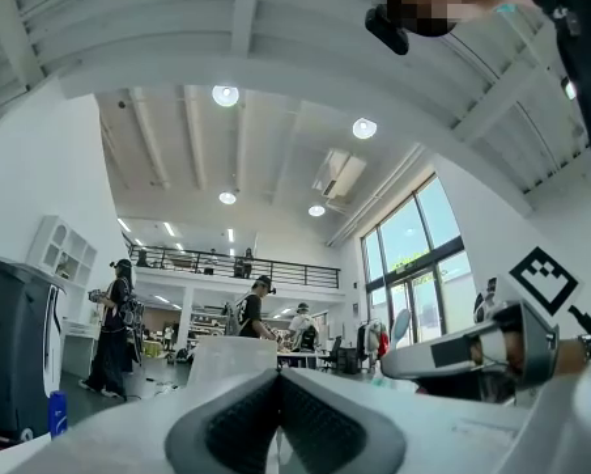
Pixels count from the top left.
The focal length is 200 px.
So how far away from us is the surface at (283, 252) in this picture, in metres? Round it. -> Somewhere near 6.33 m.
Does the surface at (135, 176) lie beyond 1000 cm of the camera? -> no
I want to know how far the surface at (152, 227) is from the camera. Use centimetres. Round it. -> It's 561 cm away.
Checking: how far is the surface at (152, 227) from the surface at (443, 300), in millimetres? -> Straight line: 8209 mm.
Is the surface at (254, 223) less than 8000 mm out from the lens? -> yes
